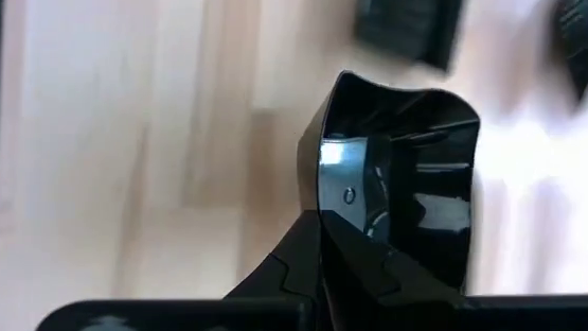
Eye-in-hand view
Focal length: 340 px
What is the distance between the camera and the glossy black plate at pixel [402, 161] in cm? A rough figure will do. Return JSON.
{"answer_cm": 16}

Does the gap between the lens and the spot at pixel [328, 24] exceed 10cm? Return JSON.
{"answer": true}

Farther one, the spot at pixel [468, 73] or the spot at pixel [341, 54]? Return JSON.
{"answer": "spot at pixel [468, 73]"}

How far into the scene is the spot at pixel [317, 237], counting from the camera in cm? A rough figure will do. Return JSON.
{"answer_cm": 8}

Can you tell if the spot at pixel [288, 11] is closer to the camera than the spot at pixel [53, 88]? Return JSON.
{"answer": false}

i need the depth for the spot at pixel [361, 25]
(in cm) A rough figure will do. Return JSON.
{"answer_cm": 18}

